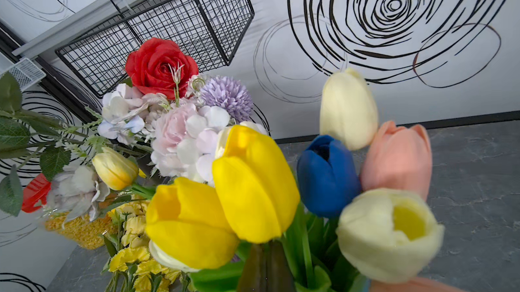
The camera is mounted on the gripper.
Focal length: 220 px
Which way to the bloom at x=349, y=115 from the tool tip, left or right?
A. left
B. right

B. right

Are your fingers closer to the leaf at x=10, y=187 or the cream tulip at x=390, y=233?
A. the cream tulip
B. the leaf

A. the cream tulip

